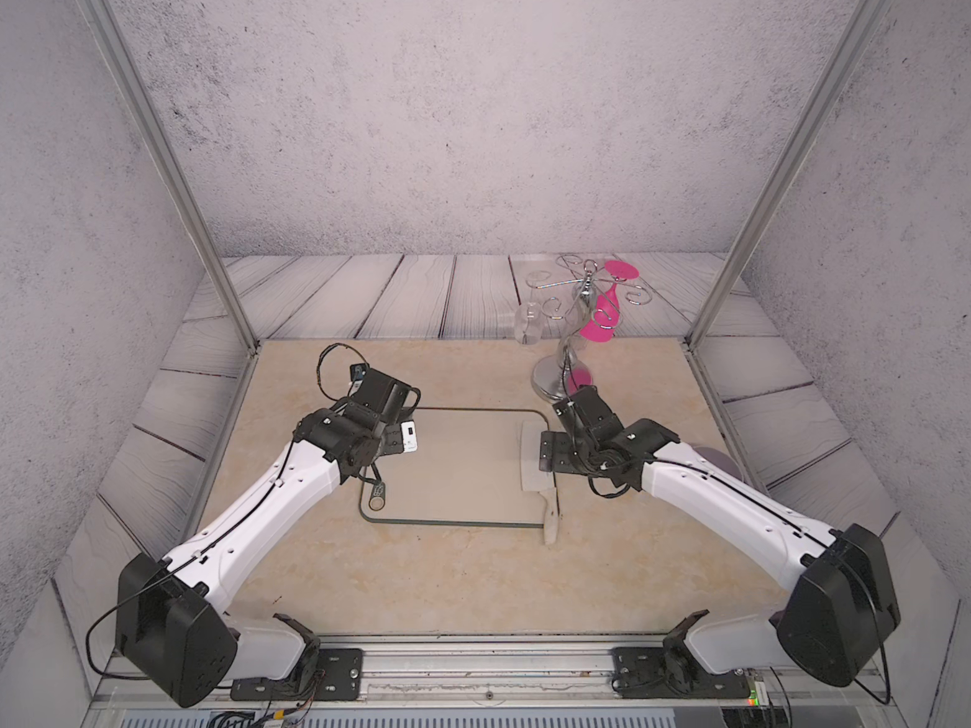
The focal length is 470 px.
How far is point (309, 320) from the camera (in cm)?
123.1
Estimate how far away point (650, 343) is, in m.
1.246
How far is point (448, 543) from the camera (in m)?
0.895
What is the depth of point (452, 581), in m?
0.847
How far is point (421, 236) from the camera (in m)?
1.048
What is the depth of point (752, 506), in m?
0.481
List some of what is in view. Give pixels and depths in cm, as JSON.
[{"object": "pink plastic cup", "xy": [607, 310], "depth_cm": 102.6}, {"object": "clear plastic cup", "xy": [527, 322], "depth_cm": 108.7}]
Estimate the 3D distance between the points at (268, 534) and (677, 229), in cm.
101.0
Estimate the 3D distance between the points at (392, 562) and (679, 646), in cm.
47.8
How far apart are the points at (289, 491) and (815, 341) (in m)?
0.951
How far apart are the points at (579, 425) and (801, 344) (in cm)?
57.3
